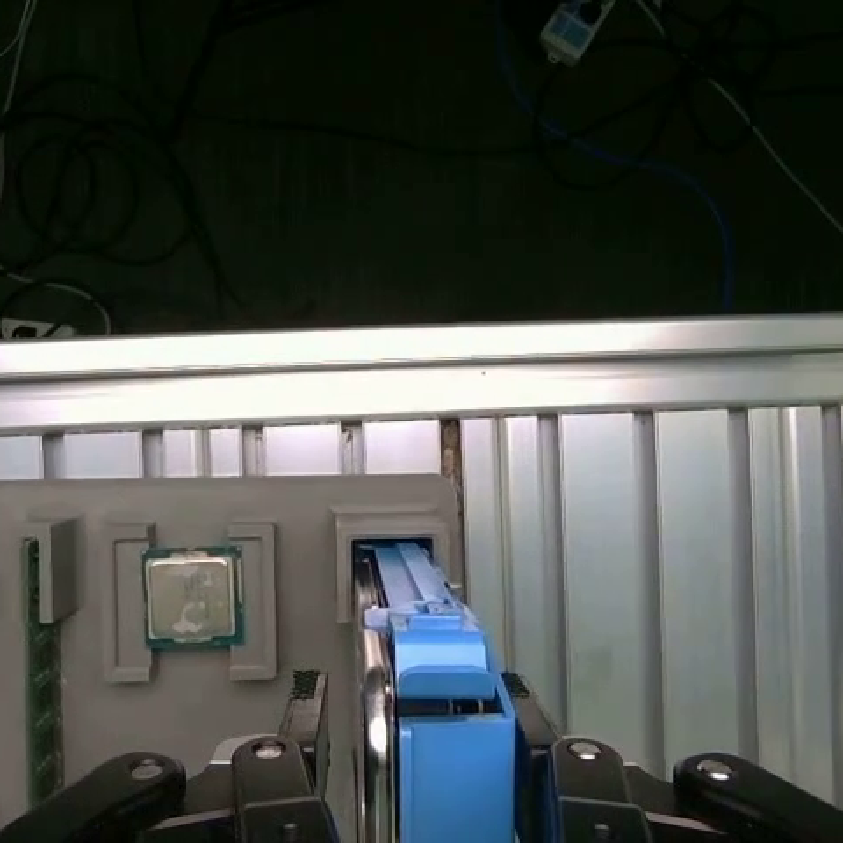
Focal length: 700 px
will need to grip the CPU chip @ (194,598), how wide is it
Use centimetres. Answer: 3.6 cm
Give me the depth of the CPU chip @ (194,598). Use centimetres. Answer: 25.6 cm
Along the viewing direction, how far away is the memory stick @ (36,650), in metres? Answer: 0.244 m
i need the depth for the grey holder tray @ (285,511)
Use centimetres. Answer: 26.9 cm
